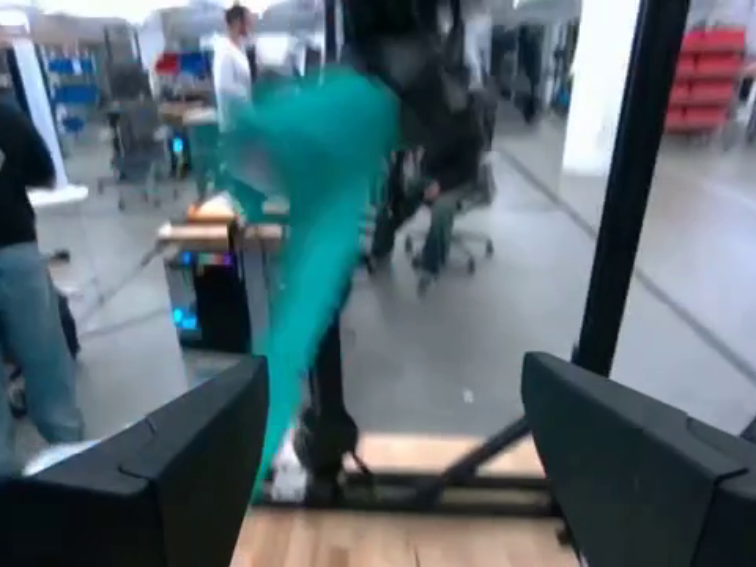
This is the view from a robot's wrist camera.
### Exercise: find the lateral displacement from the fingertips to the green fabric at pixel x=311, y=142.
2.2 cm to the left

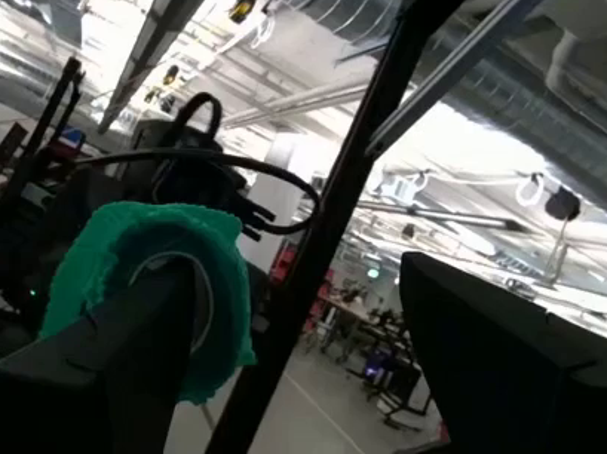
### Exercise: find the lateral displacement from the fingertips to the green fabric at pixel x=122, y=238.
3.6 cm to the left

